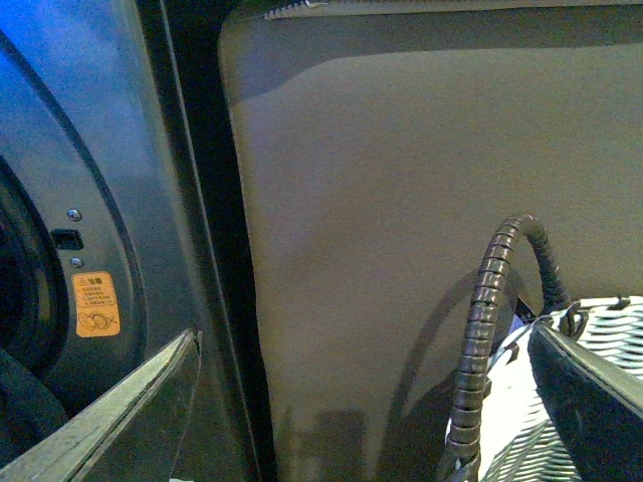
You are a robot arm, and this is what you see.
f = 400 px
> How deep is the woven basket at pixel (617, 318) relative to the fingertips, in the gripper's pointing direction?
Estimated 0.126 metres.
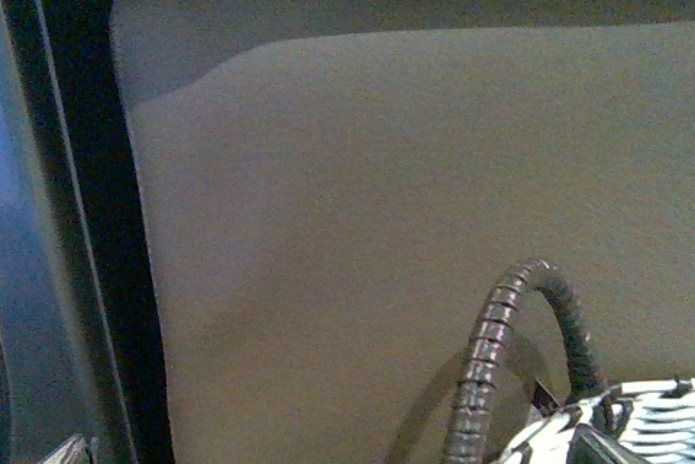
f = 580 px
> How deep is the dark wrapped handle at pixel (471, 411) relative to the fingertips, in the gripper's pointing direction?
Estimated 0.051 metres.
